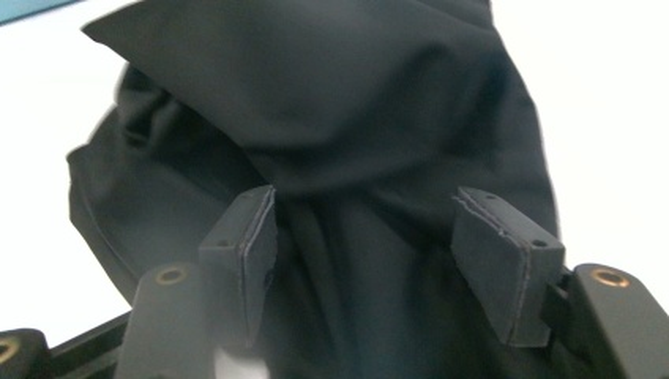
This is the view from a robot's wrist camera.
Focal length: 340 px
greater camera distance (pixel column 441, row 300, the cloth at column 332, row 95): cloth at column 332, row 95
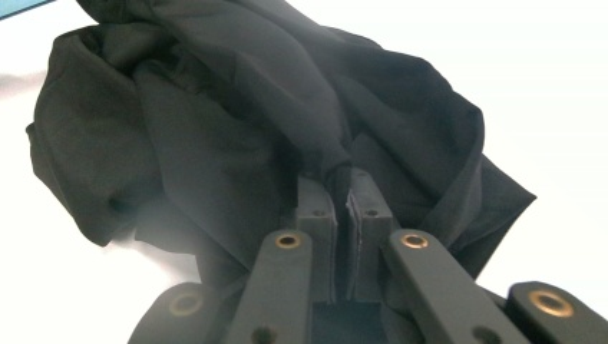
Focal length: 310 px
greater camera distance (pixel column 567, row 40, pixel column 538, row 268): pixel column 567, row 40
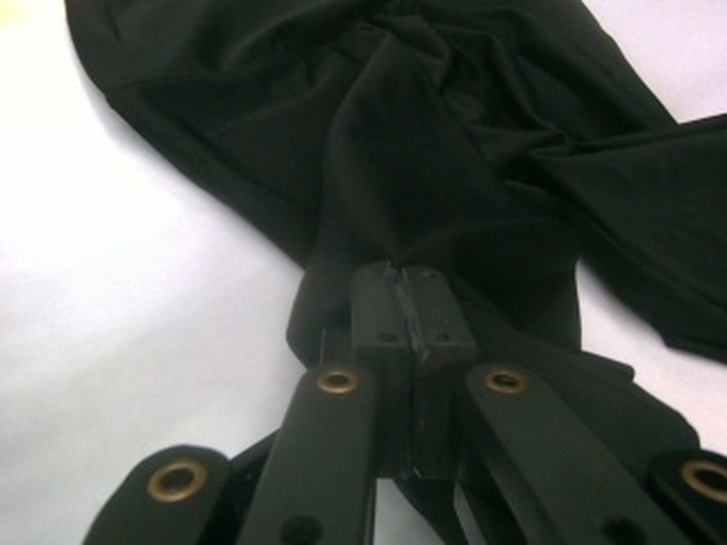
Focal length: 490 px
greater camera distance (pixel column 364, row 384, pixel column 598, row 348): pixel column 598, row 348
